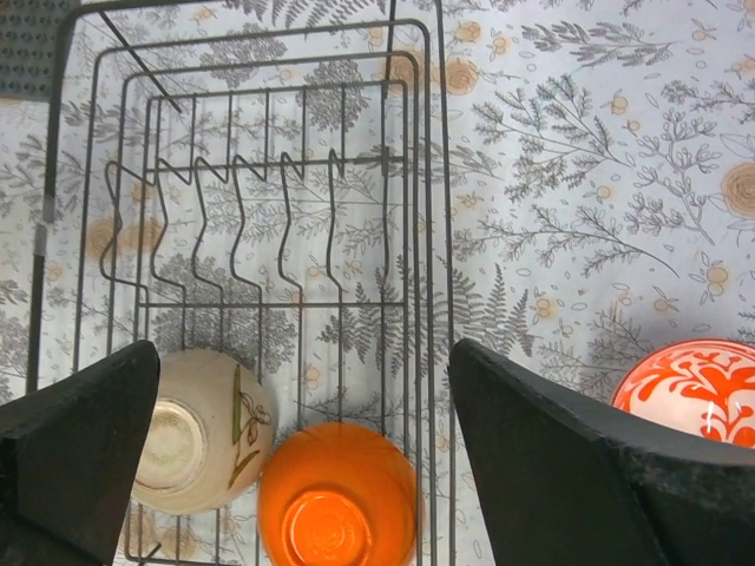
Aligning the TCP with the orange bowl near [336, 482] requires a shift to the right.
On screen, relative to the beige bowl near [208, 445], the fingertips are higher.
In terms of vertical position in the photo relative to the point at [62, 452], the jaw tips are further up.
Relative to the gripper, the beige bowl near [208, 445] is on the left.
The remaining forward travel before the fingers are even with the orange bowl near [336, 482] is 27mm.
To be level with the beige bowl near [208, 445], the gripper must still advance 46mm.
